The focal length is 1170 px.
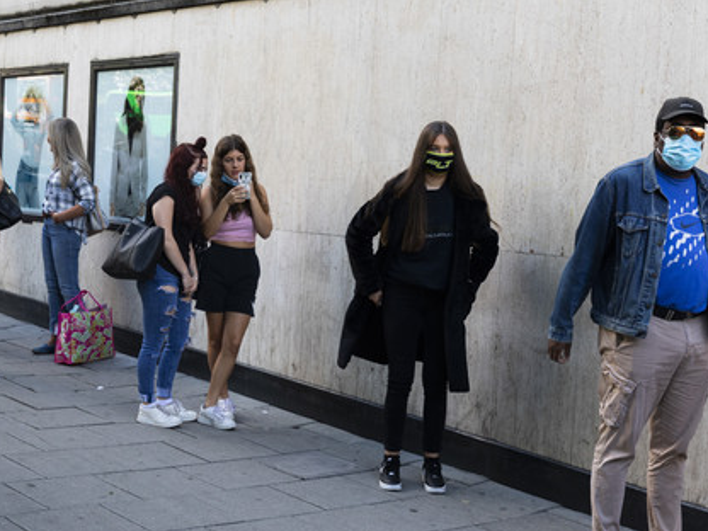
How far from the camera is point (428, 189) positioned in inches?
238

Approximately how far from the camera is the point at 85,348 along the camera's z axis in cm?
890

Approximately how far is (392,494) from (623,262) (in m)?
1.91

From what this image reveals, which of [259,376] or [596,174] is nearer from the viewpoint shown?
[596,174]

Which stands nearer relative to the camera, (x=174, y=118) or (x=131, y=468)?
(x=131, y=468)

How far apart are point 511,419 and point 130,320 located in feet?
13.8

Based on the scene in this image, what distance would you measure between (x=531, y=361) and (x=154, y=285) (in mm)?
2277

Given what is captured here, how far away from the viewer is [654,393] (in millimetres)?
4941

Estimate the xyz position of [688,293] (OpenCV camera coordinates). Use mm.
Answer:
(1371, 115, 4891)

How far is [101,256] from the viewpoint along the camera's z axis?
32.2 ft

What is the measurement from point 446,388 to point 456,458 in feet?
2.09

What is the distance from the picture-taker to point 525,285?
6321mm

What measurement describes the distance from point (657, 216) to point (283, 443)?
9.80 ft

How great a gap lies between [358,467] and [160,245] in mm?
1707

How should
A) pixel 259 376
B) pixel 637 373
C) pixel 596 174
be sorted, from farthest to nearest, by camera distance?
pixel 259 376 > pixel 596 174 > pixel 637 373

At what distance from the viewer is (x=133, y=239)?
6.92m

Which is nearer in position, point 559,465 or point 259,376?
point 559,465

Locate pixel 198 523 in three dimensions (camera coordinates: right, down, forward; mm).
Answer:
(-703, 1165, 5261)

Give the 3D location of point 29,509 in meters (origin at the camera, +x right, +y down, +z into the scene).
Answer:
(-1.46, 1.10, 5.21)

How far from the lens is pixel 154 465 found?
20.4ft

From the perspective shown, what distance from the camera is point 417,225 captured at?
235 inches

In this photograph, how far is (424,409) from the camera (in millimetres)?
6184

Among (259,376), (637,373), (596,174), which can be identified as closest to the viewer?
(637,373)
